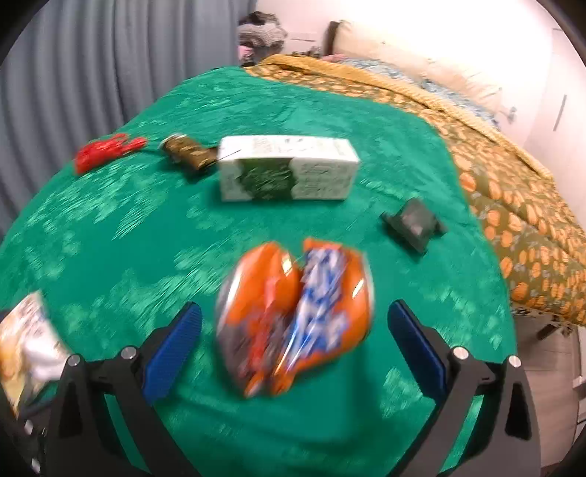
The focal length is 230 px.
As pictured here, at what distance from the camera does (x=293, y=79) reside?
25.22 inches

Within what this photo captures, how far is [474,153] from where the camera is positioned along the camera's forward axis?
419 millimetres

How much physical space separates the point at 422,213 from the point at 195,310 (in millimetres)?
204

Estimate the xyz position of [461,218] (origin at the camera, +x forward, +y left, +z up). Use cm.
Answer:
(22.4, -20.8, 2.6)

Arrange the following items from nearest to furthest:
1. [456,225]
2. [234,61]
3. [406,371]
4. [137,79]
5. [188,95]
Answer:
[406,371], [456,225], [188,95], [137,79], [234,61]

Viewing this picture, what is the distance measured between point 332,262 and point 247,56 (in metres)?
2.17

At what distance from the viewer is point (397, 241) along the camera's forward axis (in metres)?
0.19

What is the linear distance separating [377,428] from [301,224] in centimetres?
16.1

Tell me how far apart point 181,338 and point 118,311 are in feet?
0.25

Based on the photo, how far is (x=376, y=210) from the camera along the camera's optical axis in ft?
0.70

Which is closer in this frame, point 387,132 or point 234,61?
point 387,132

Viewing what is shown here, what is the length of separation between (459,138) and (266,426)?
75.2 centimetres

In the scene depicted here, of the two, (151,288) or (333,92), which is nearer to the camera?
(151,288)

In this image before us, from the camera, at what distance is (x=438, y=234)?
20.0 cm

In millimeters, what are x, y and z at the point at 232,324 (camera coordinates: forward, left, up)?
(86, 25, -35)

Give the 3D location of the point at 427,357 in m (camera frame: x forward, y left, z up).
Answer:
(0.067, -0.051, -0.045)

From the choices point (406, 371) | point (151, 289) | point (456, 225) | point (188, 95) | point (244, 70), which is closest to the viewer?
point (406, 371)

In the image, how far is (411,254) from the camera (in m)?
0.18

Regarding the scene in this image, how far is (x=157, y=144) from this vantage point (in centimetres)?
26.7

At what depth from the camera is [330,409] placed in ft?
0.32

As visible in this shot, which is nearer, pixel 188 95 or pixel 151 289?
pixel 151 289

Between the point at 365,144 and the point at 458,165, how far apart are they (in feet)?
0.70

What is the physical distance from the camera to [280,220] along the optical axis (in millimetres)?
190
